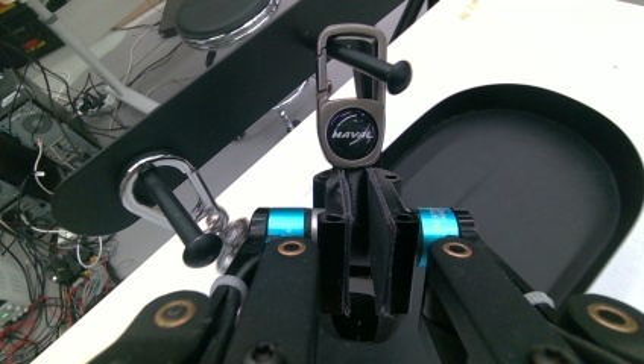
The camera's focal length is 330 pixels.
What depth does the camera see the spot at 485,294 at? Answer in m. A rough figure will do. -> 0.06
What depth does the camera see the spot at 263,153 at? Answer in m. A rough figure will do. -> 1.17
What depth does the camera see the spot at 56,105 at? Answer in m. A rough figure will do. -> 1.38
